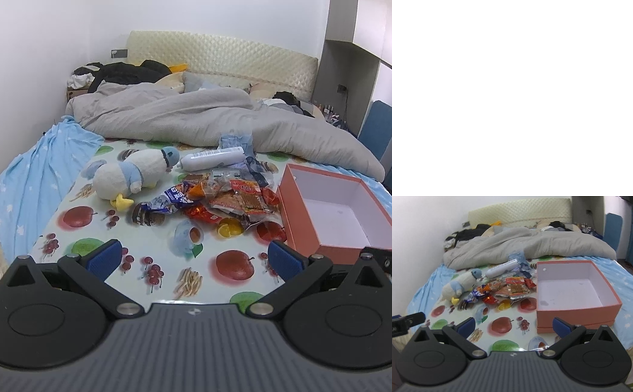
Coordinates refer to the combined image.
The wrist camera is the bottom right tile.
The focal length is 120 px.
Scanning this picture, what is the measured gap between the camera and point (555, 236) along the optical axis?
871 millimetres

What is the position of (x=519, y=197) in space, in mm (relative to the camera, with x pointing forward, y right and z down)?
(1570, 110, -1648)

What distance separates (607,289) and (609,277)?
0.952 ft

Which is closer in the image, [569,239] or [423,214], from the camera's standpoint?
[569,239]

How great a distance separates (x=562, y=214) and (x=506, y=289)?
1.88 m

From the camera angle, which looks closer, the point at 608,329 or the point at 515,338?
the point at 608,329

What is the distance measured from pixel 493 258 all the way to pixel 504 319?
1.805 ft

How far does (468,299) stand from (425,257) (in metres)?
1.41

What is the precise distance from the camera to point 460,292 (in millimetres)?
611

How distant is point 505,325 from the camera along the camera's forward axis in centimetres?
47.4

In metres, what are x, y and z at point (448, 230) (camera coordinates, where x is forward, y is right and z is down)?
(1.904, -1.275, -1.236)

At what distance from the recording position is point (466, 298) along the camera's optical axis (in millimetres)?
660

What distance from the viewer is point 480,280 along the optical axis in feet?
2.57

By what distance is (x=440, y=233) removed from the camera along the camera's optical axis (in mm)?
1671

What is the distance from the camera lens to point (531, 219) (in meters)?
1.74

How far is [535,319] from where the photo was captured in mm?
475

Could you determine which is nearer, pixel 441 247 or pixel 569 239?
pixel 569 239
